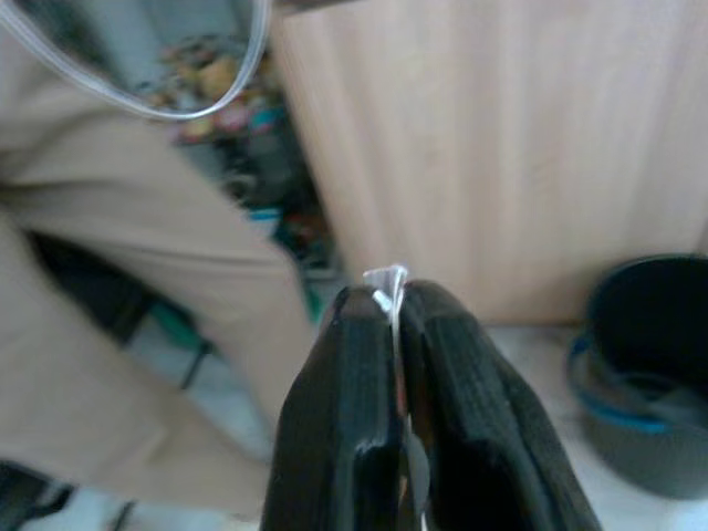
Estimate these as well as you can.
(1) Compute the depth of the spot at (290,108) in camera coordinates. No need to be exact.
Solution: about 0.64 m
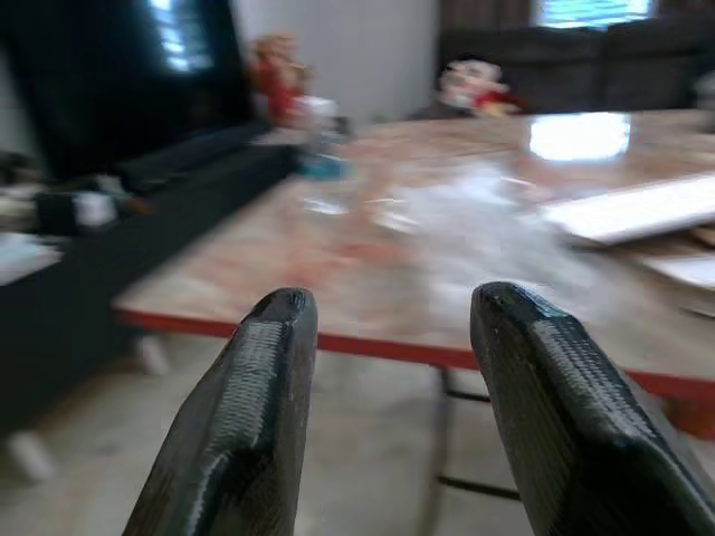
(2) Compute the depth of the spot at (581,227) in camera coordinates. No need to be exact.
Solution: about 0.37 m
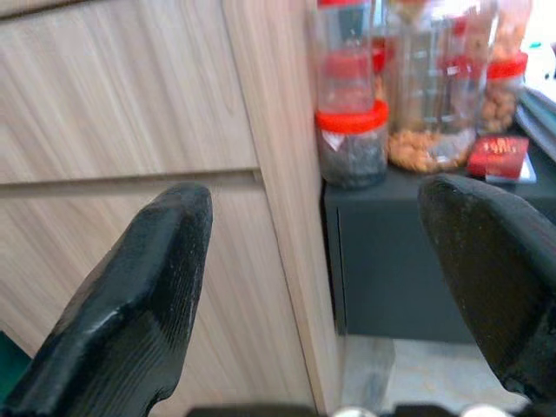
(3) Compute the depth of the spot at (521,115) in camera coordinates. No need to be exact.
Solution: about 0.57 m
